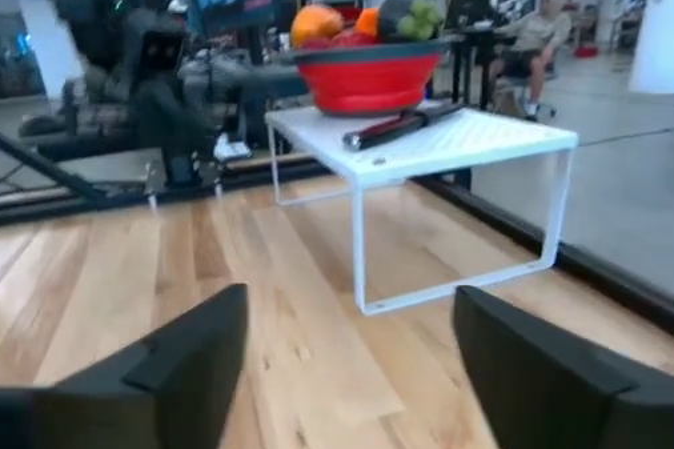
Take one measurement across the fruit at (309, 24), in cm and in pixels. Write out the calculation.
True span ≈ 6.3 cm
Edges: (290, 30), (340, 15)
Span in pixels = √((340 − 290)² + (30 − 15)²) = 52 px
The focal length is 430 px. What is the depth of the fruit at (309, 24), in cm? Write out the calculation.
Depth = focal length × true span / span in pixels = 430 × 6.3 / 52 = 52.1 cm
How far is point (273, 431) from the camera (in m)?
0.28
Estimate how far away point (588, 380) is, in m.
0.06
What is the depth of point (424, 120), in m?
0.43
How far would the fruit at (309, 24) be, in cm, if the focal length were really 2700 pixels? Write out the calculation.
Depth = focal length × true span / span in pixels = 2700 × 6.3 / 52 = 327.1 cm
